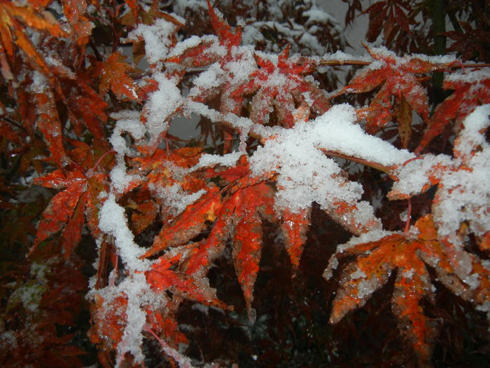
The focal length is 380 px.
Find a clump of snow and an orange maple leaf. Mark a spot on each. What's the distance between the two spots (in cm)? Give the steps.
Clump of snow: pixel (318, 167), depth: about 18.5 cm
Orange maple leaf: pixel (116, 77), depth: about 23.9 cm
Difference in the image plane: about 13.2 cm
Depth difference = 23.9 - 18.5 = 5.4 cm
Straight-line distance = sqrt(difference in the image plane^2 + depth difference^2) = sqrt(13.2^2 + 5.4^2) = 14.3 cm
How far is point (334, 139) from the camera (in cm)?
19.2
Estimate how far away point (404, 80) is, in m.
0.232
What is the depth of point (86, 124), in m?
0.255
